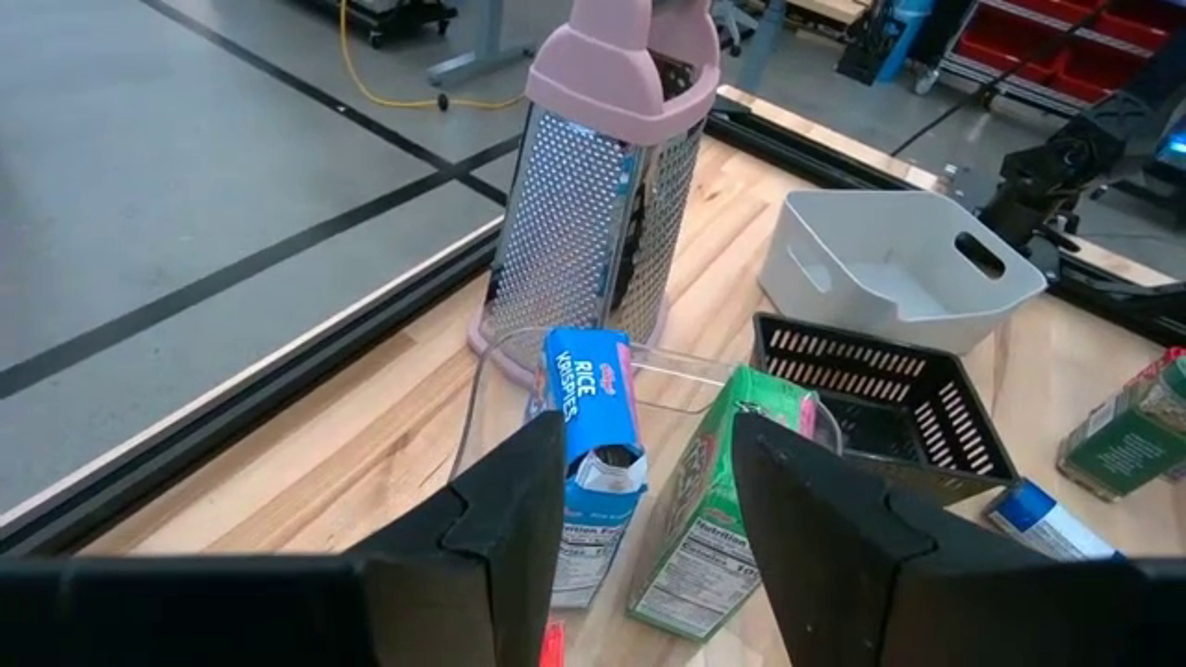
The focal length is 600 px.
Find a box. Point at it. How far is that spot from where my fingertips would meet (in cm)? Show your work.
Where the fingertips would meet: pixel (653, 443), depth ≈ 11.0 cm
Box: pixel (582, 388), depth ≈ 23.0 cm
Forward = object depth − fingertip depth = 23.0 − 11.0 = 12.0 cm
Right of the fingertips ≈ -1.6 cm
Down from the fingertips ≈ 0.0 cm
Total distance = √(forward² + right² + down²) = √(12.0² + (-1.6)² + 0.0²) = 12.1 cm
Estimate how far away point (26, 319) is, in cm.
135.0
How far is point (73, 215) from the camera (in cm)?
160.1
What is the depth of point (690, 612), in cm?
27.5
